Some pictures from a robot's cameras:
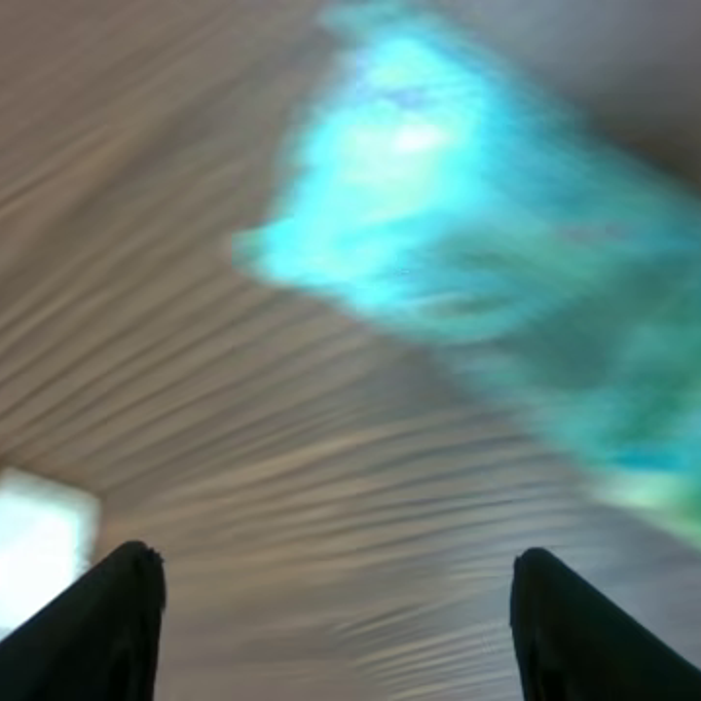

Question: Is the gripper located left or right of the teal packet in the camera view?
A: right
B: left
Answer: B: left

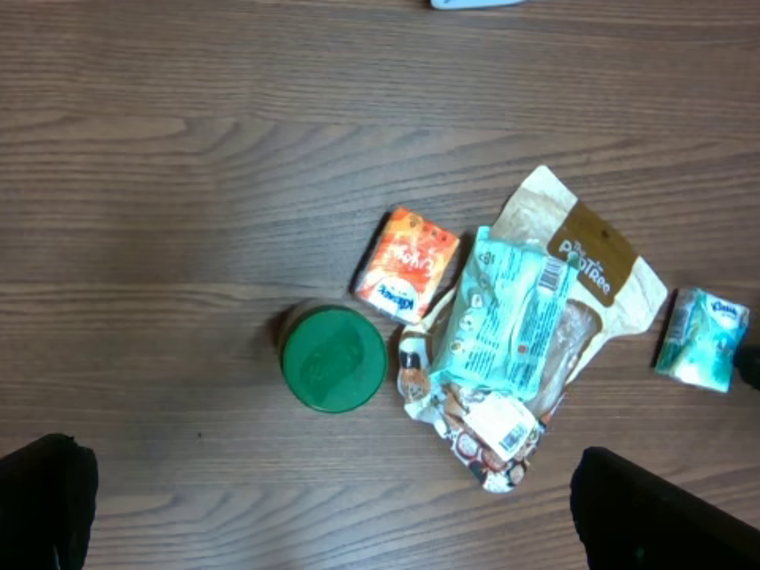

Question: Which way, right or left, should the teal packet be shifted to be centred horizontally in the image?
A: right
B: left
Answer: B: left

